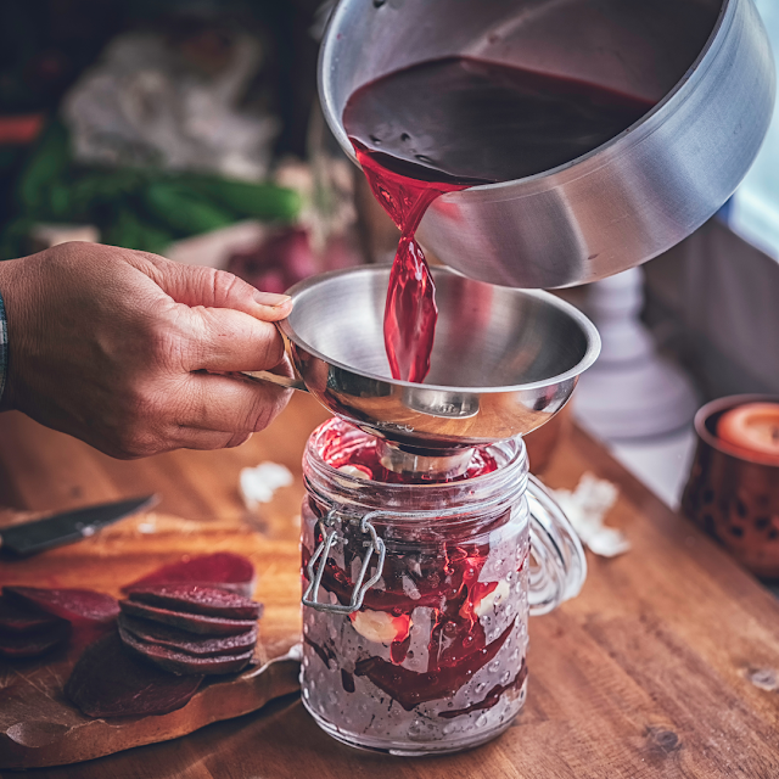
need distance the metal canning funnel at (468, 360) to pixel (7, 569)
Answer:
roughly 10.4 in
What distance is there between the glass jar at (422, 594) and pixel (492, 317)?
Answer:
roughly 5.3 in
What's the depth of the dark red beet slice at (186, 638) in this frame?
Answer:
roughly 26.3 in
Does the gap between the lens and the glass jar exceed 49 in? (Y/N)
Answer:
N
